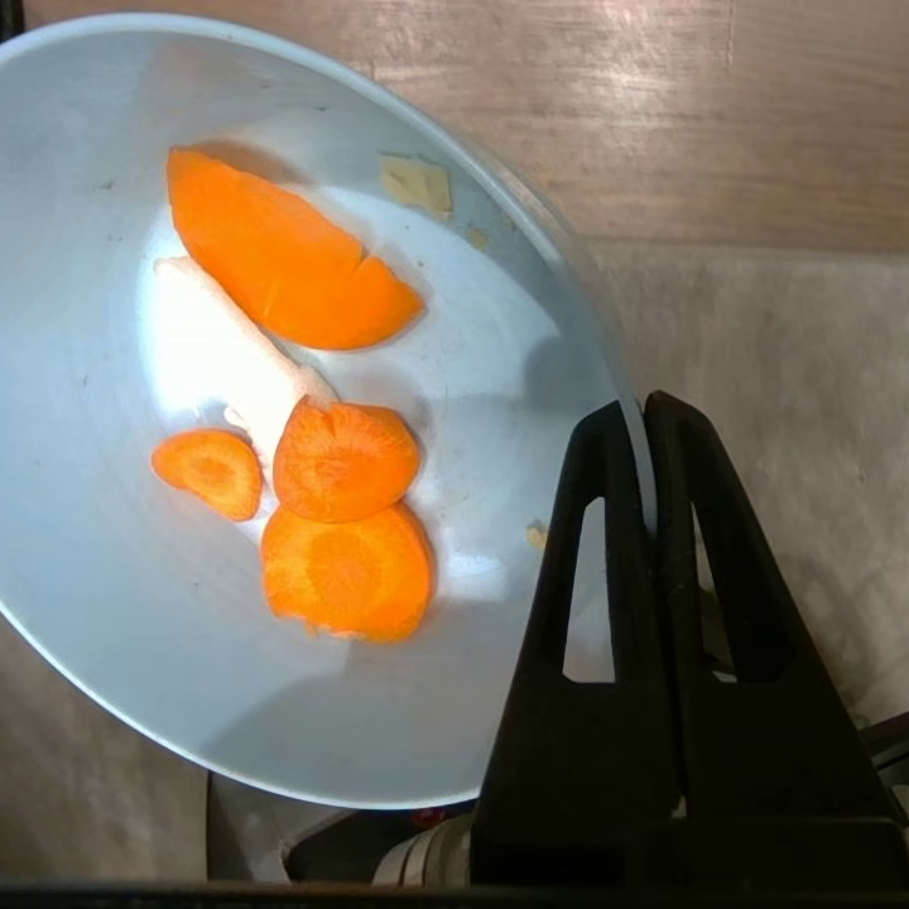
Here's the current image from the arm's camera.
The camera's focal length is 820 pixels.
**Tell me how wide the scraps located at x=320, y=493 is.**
Maybe 2.5cm.

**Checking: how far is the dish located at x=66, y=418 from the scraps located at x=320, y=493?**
I'd say 4.7cm.

